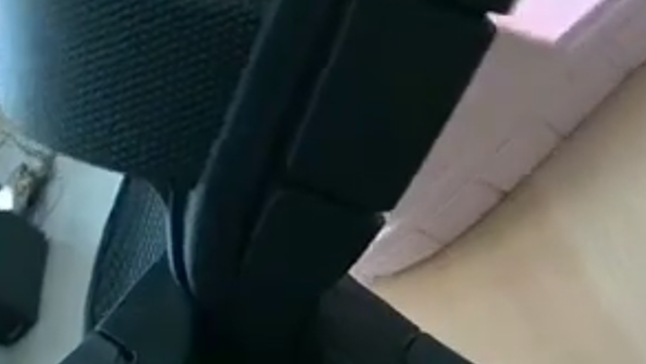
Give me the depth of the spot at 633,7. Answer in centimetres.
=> 20.5 cm
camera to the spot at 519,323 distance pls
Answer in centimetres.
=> 20.5 cm
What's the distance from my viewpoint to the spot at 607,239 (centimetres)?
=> 19.9 cm
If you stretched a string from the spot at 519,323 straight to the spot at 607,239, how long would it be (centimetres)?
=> 3.1 cm
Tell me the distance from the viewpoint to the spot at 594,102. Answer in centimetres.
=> 22.1 cm
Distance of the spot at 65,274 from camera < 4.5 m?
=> Yes
